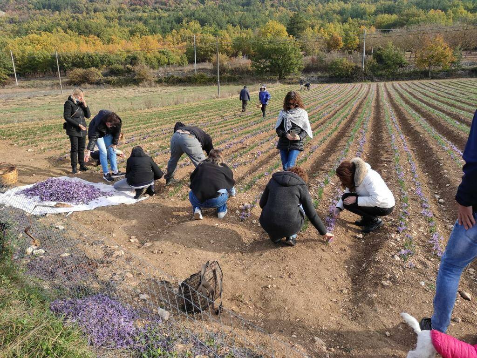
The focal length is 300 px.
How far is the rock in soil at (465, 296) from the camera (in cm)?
376.4
